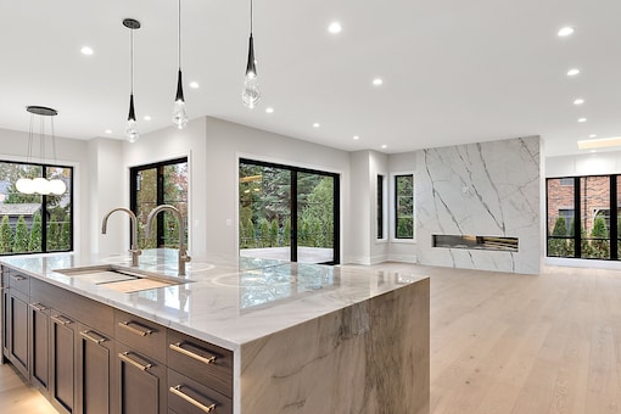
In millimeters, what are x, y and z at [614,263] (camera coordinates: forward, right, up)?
(9300, 6973, -1321)

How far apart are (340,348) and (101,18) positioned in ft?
10.5

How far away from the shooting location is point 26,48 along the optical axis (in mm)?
3541

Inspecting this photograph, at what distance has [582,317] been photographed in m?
4.90

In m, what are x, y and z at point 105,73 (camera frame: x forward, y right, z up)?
(4.25, -2.34, 1.52)

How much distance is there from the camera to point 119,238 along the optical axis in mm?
7817

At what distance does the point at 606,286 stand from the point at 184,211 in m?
7.52

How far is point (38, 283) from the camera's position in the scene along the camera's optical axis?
238 centimetres

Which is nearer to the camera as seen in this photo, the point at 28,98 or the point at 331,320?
the point at 331,320

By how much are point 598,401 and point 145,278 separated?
318 centimetres

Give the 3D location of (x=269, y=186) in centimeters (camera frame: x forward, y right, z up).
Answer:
(771, -84, 40)

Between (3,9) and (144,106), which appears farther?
(144,106)

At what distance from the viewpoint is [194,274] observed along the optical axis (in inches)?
91.4

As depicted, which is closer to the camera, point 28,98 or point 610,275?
point 28,98

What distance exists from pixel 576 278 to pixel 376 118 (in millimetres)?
5158

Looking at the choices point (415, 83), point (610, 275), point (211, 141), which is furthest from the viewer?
point (610, 275)

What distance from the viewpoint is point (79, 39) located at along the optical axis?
3417 mm

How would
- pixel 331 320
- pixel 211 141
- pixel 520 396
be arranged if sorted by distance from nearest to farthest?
pixel 331 320
pixel 520 396
pixel 211 141

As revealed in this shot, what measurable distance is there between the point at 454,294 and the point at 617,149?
6.31 m

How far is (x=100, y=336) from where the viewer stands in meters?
1.74

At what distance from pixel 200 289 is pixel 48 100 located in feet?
16.2

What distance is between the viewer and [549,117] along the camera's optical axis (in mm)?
6528

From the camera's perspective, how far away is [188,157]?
642cm
